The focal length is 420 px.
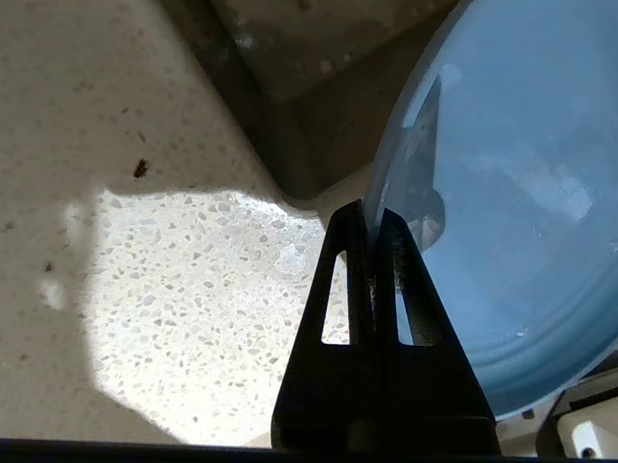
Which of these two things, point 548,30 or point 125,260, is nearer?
point 548,30

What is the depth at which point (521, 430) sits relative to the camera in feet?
1.11

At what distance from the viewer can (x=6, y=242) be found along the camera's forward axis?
0.17 m

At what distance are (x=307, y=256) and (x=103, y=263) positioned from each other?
0.09 meters

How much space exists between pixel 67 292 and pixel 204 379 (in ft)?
0.25

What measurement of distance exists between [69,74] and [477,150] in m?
0.14

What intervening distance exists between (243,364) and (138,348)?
0.168ft

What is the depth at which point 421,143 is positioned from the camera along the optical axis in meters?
0.12

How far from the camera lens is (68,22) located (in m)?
0.14

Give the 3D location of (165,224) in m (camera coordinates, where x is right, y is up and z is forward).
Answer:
(-0.061, 0.003, 0.180)

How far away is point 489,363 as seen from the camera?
0.18 metres

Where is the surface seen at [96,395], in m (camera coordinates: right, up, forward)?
(-0.103, -0.080, 0.205)

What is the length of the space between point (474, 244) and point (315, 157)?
0.08 metres

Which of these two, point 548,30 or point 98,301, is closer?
point 548,30

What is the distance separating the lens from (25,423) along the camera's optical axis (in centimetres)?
20.2

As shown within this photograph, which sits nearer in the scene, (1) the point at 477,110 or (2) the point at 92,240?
(1) the point at 477,110

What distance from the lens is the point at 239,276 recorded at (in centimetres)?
19.6

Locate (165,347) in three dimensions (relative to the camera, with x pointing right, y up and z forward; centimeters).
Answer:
(-6.9, -5.6, 20.3)

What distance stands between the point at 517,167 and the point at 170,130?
13.2cm

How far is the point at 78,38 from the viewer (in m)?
0.15

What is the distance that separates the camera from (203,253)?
0.616 feet
